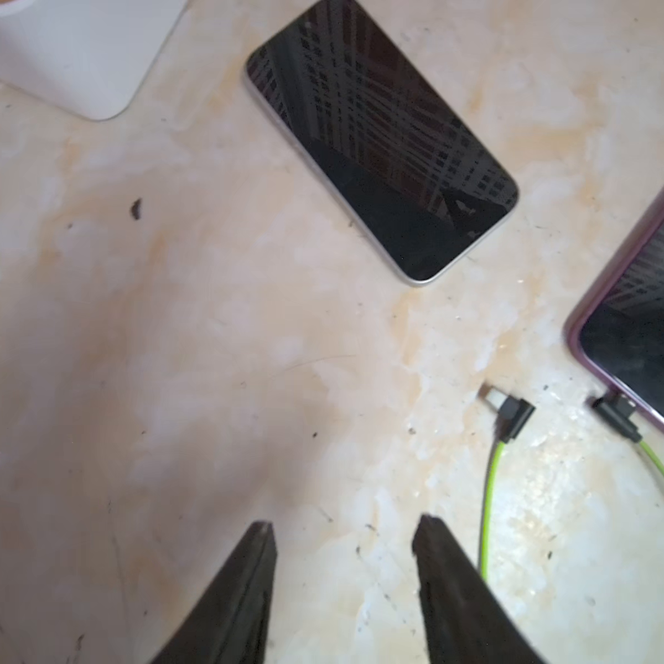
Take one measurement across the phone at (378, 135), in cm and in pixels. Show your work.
Real size: about 7.0 cm
Opposite edges: (326, 180), (434, 90)
Size in pixels = sqrt((434 - 326)^2 + (180 - 90)^2) = 141 px
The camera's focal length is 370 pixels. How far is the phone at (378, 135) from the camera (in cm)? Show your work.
Distance = focal length * real size / size in pixels = 370 * 7.0 / 141 = 18.4 cm
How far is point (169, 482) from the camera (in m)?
0.173
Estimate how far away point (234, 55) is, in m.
0.209
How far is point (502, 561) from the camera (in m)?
0.162
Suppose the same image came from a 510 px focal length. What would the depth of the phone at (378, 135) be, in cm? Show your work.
Distance = focal length * real size / size in pixels = 510 * 7.0 / 141 = 25.3 cm
